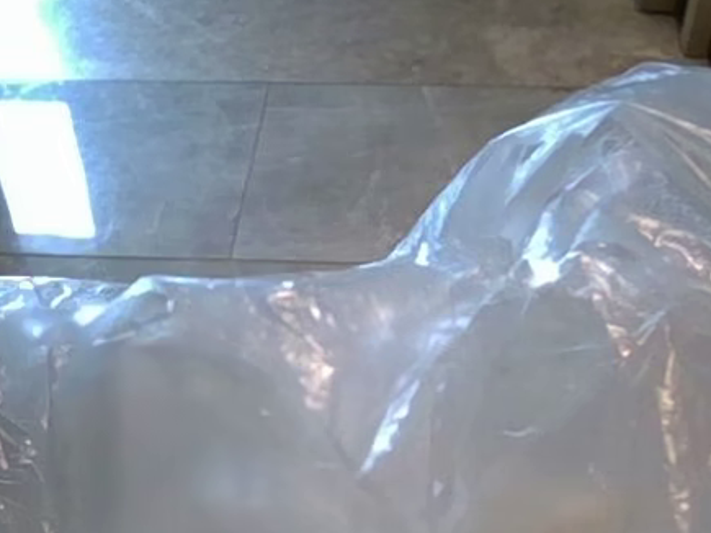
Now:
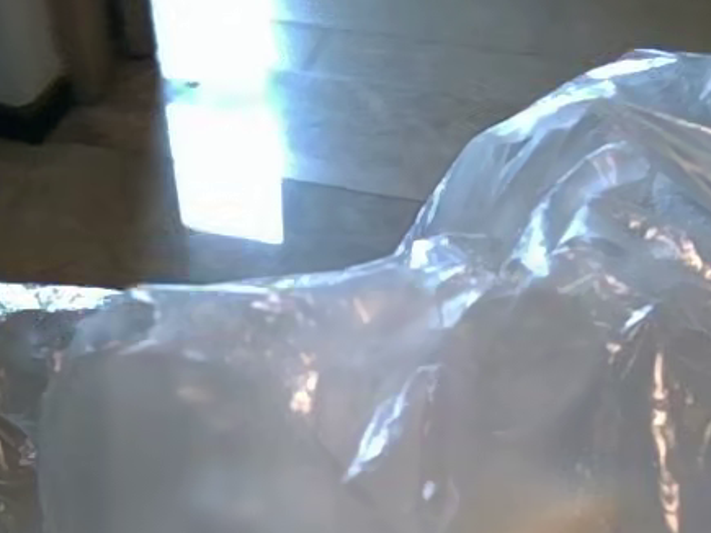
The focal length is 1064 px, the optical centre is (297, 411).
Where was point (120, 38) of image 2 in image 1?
out of view
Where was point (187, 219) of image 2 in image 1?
out of view
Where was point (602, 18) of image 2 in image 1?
out of view
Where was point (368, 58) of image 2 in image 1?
out of view
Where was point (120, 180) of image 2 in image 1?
out of view
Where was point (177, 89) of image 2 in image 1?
out of view
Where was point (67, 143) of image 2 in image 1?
out of view
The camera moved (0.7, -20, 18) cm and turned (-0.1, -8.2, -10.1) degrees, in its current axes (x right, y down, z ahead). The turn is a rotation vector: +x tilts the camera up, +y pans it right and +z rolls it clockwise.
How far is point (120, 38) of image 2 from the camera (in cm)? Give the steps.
Same point in image 1: out of view, so can't triangulate
Estimated depth ≈ 145.4 cm
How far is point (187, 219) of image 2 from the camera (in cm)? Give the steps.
Same point in image 1: out of view, so can't triangulate
Estimated depth ≈ 125.3 cm
